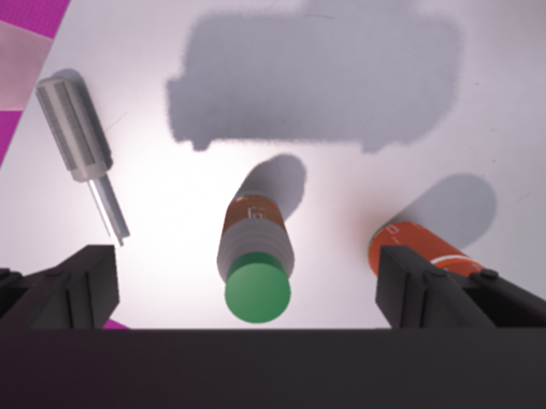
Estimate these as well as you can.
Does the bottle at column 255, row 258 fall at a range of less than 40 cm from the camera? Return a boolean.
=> true
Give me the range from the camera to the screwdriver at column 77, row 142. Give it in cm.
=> About 22.7 cm.
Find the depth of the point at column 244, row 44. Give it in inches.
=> Roughly 9.5 in.
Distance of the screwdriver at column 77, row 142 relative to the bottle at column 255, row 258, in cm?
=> About 14.9 cm.
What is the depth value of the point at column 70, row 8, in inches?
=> Looks like 8.9 in.
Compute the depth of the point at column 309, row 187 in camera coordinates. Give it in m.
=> Around 0.270 m.
